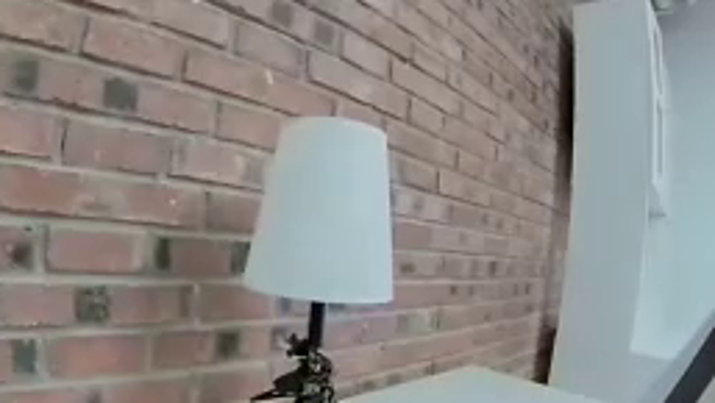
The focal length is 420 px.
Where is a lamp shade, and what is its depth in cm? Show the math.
Location: (321, 243)
Edge pixels: (318, 118), (318, 301)
Span in pixels = 301 − 118 = 183 px
True span ≈ 17.6 cm
Depth = focal length × true span ÷ span in pixels = 420 × 17.6 ÷ 183 = 40.4 cm
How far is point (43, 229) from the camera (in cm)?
37.7
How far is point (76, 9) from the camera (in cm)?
36.8
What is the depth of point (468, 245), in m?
0.983
